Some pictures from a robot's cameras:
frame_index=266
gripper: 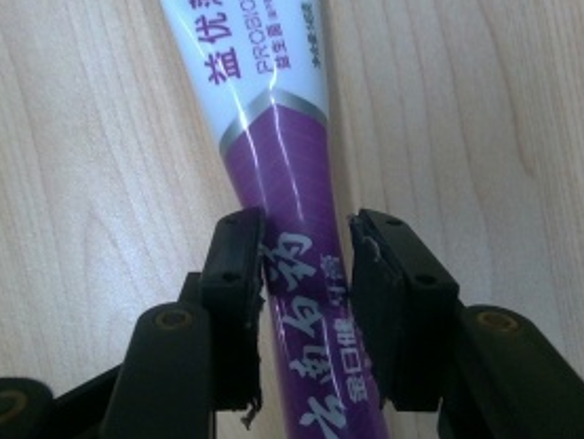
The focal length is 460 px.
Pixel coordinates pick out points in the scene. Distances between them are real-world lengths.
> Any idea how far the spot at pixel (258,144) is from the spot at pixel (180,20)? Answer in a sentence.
Going straight from the spot at pixel (258,144) to the spot at pixel (180,20) covers 3.7 cm.
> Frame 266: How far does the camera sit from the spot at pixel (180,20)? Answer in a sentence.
The z-distance from the camera to the spot at pixel (180,20) is 11.0 cm.
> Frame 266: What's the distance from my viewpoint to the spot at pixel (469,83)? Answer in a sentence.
Relative to the camera, the spot at pixel (469,83) sits at a depth of 13.6 cm.
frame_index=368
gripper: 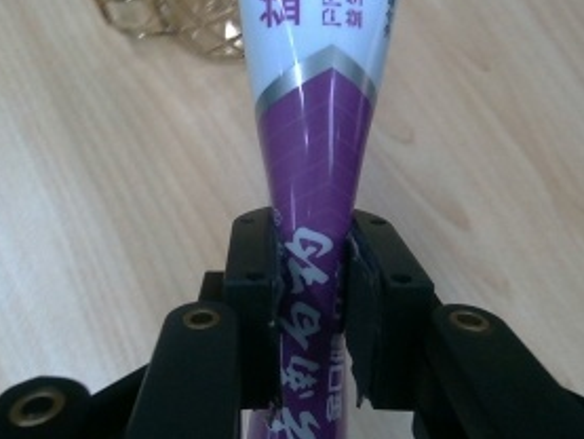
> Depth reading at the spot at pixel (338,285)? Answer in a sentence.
From the lens, the spot at pixel (338,285) is about 9.3 cm away.
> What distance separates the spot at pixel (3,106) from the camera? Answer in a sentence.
The distance between the lens and the spot at pixel (3,106) is 20.7 cm.
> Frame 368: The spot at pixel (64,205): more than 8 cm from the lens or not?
yes
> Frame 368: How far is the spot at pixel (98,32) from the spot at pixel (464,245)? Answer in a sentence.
Between the spot at pixel (98,32) and the spot at pixel (464,245), the distance is 21.0 cm.
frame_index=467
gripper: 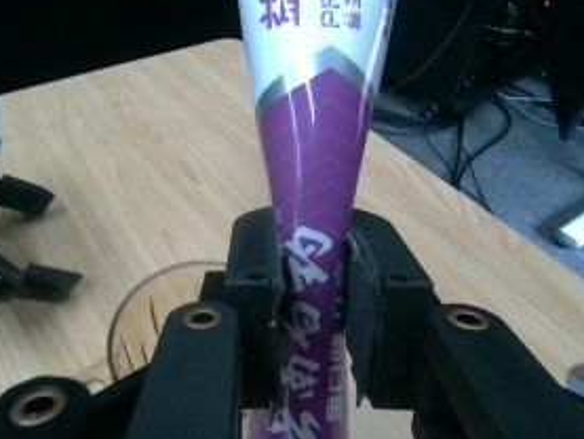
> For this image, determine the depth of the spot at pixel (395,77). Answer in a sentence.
In this image, the depth of the spot at pixel (395,77) is roughly 164.1 cm.
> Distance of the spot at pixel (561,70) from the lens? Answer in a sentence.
Relative to the camera, the spot at pixel (561,70) sits at a depth of 163.1 cm.
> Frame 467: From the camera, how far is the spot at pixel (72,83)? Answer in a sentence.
Seen from the camera, the spot at pixel (72,83) lies at a depth of 50.2 cm.
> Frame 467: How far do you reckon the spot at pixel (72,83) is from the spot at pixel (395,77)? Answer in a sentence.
The straight-line distance between the spot at pixel (72,83) and the spot at pixel (395,77) is 133.6 cm.
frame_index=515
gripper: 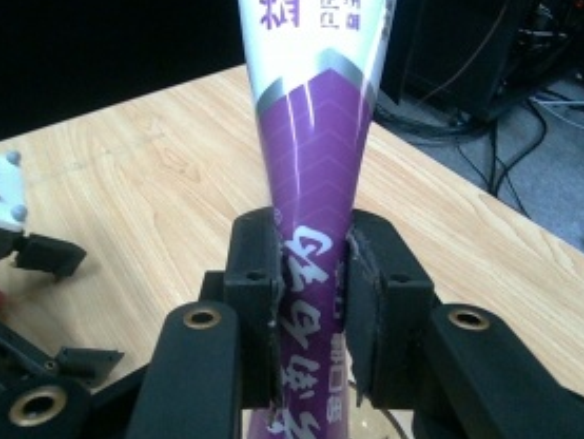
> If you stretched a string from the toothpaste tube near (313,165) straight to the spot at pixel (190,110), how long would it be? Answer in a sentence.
The distance of the toothpaste tube near (313,165) from the spot at pixel (190,110) is about 42.8 cm.
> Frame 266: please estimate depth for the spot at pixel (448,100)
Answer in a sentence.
From where the picture was taken, the spot at pixel (448,100) is about 13.6 cm away.
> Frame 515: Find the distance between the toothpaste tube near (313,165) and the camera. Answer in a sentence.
The toothpaste tube near (313,165) has a depth from the camera of 8.2 cm.
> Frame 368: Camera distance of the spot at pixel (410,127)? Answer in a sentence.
The depth of the spot at pixel (410,127) is 23.9 cm.
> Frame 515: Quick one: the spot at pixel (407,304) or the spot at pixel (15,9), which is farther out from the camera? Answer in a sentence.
Of the spot at pixel (15,9) and the spot at pixel (407,304), the one farther from the camera is the spot at pixel (15,9).
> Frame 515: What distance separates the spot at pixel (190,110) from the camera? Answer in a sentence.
Seen from the camera, the spot at pixel (190,110) lies at a depth of 48.1 cm.
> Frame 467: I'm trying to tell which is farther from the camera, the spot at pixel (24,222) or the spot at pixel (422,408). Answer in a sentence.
Checking the spot at pixel (24,222) against the spot at pixel (422,408), the farther from the camera turns out to be the spot at pixel (24,222).
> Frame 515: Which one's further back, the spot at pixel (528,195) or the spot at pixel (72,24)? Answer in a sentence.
Of the spot at pixel (528,195) and the spot at pixel (72,24), the more distant from the viewpoint is the spot at pixel (528,195).
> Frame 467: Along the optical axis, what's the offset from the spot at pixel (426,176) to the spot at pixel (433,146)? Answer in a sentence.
The extra depth of the spot at pixel (433,146) over the spot at pixel (426,176) is 112.9 cm.
